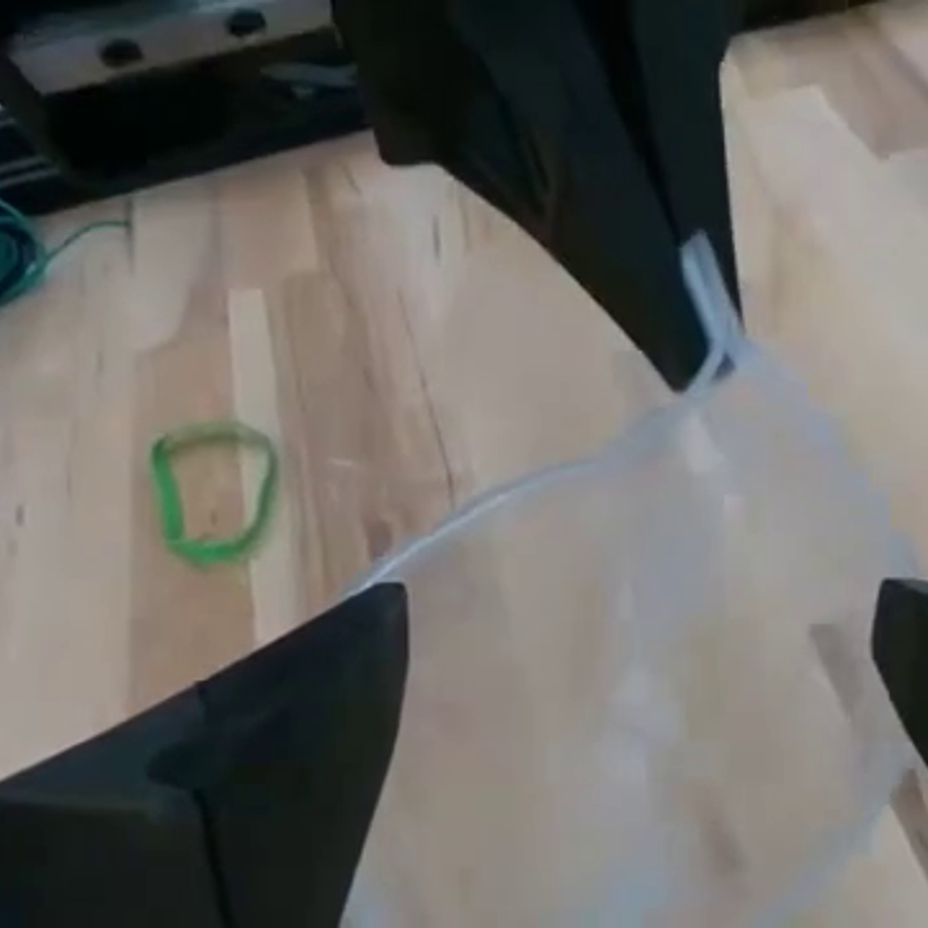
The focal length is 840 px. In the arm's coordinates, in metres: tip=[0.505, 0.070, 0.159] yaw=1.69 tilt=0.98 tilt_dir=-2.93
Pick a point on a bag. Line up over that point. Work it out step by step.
Bag: pixel (653, 751)
Going straight down, the gripper lands at: (678, 850)
Error right in the image ~ -0.006 m
Error up in the image ~ 0.028 m
Image right, in the arm's axes = (cos(yaw), sin(yaw)) = (cos(1.69), sin(1.69)) = (-0.119, 0.993)
Image up, in the arm's axes = (-sin(yaw), cos(yaw)) = (-0.993, -0.119)
Move = error right * image right + error up * image up = -0.006 * (-0.119, 0.993) + 0.028 * (-0.993, -0.119) = (-0.027, -0.009) m
New position = tip + move = (0.505, 0.070) + (-0.027, -0.009) = (0.478, 0.061) m
Distance to move = sqrt((-0.027)**2 + (-0.009)**2) = 0.028 m
Lined up before the move (within 0.02 m)? 0.028 >= 0.02, so no
